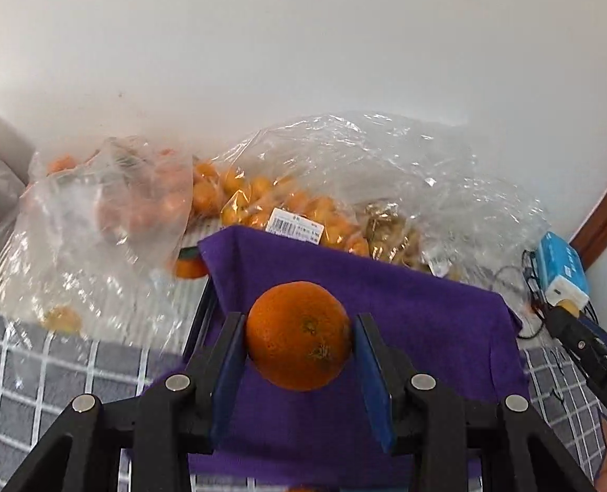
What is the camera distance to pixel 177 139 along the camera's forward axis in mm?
368

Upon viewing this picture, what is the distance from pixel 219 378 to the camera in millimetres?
81

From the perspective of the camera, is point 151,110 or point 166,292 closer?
point 166,292

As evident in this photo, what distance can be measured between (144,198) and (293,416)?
22.7cm

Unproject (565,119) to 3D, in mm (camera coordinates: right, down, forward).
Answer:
(411, -196, 350)

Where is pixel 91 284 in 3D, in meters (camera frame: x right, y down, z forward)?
(-0.176, 0.033, 0.225)

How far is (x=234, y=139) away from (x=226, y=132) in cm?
1.4

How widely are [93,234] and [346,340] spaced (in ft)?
0.767

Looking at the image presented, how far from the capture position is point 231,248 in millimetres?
287

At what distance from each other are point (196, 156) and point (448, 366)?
38.3 cm

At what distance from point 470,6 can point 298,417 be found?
0.459 meters

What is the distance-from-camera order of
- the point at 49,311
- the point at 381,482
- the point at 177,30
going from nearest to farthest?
the point at 381,482
the point at 49,311
the point at 177,30

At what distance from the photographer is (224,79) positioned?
325 mm

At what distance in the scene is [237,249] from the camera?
0.973 ft

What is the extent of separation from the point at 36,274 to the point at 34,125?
0.946 ft

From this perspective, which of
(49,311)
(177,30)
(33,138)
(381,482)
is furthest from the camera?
(33,138)

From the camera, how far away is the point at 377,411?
78 millimetres

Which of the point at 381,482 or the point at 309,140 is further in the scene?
the point at 309,140

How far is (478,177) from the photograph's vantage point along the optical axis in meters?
0.369

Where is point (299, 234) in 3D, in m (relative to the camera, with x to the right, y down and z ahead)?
(-0.004, -0.012, 0.331)

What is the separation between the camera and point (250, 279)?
299mm

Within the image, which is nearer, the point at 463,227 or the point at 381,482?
the point at 381,482

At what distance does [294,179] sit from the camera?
347 millimetres
